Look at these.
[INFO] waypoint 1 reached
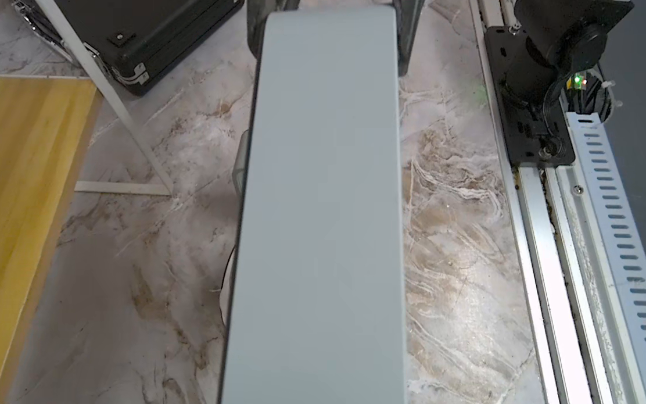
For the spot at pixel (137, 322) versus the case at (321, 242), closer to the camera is the case at (321, 242).
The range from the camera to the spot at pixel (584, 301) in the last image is 388 mm.
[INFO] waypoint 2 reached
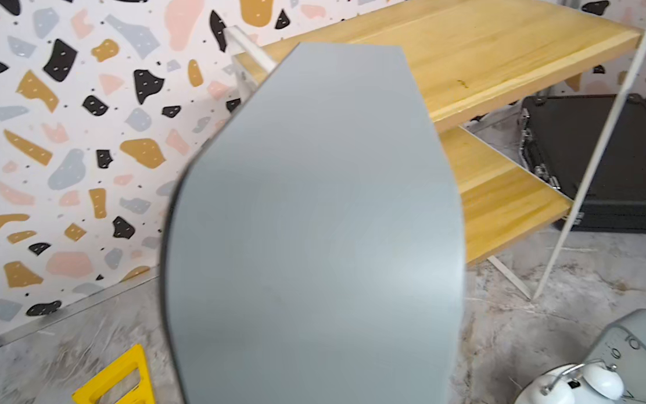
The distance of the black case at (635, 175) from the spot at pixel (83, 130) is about 786 mm.
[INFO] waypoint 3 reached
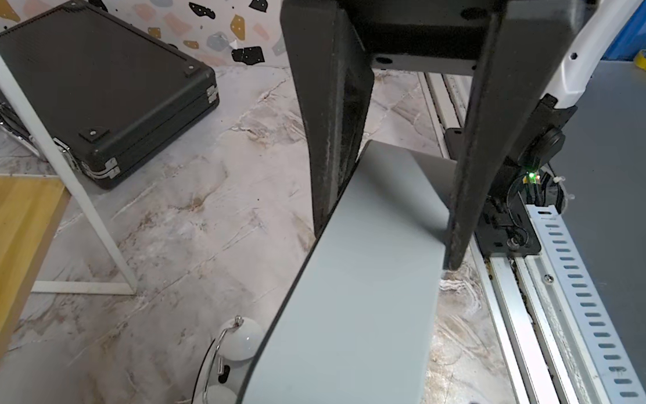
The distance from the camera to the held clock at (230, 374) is 271 mm.
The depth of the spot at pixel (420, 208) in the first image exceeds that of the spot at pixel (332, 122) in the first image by 328 mm.
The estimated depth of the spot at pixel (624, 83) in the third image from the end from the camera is 506 mm.
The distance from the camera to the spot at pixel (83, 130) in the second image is 492 mm.
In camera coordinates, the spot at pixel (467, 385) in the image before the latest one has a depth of 465 mm.
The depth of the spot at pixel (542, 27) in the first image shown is 395 mm.
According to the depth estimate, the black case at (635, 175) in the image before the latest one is 602 mm from the camera.
